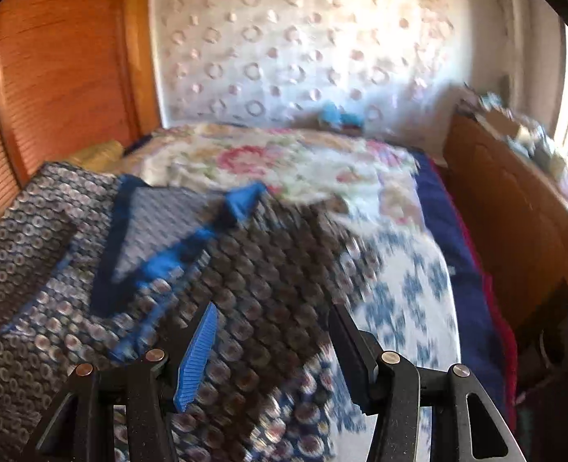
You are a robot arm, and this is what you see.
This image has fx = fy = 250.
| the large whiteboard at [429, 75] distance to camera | Not visible |
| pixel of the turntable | Not found |
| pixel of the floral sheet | [401, 298] |
